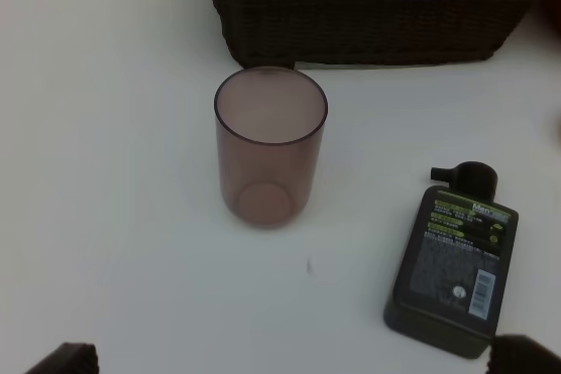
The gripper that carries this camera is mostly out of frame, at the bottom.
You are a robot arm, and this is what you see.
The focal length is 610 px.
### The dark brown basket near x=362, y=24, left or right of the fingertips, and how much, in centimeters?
Roughly 6.7 cm right for the dark brown basket near x=362, y=24.

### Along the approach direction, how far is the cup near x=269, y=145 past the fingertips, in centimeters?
Approximately 23.8 cm.

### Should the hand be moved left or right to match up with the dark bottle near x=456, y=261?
Pretty sure it's right.

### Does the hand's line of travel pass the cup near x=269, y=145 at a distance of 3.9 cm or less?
yes

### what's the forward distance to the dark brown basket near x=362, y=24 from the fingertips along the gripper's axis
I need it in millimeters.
Around 402 mm forward.

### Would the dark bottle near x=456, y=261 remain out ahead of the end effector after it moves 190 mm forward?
yes

